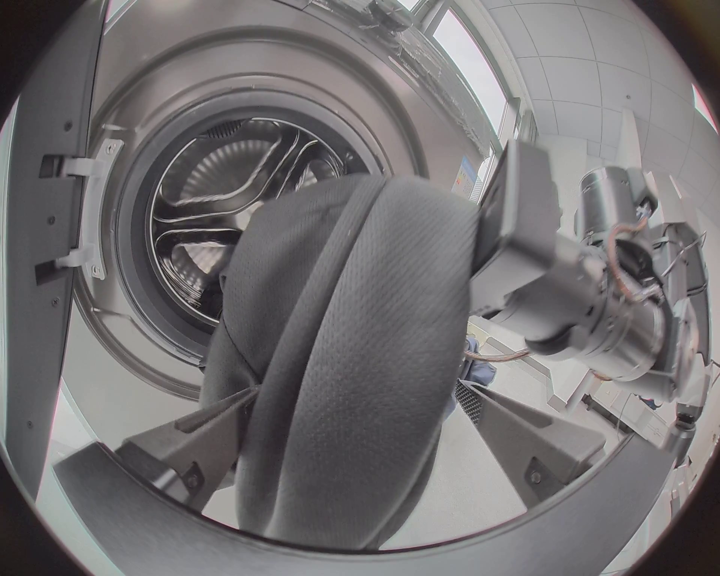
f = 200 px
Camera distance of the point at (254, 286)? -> Relative to the camera, the point at (254, 286) sits at a depth of 8 centimetres.
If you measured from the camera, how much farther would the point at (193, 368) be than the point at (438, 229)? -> Taking the point at (438, 229) as the reference, the point at (193, 368) is farther away by 12 centimetres.
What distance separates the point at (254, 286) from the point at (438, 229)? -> The distance of the point at (254, 286) from the point at (438, 229) is about 8 centimetres.
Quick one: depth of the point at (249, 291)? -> From the viewpoint of this photo, the point at (249, 291) is 8 centimetres away.
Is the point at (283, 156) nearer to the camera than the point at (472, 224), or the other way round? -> In the comparison between the point at (472, 224) and the point at (283, 156), the closer to the camera is the point at (472, 224).
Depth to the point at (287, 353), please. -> From the lens, the point at (287, 353) is about 7 centimetres away.
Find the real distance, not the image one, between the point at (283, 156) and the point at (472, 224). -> The real-world distance between the point at (283, 156) and the point at (472, 224) is approximately 48 centimetres.
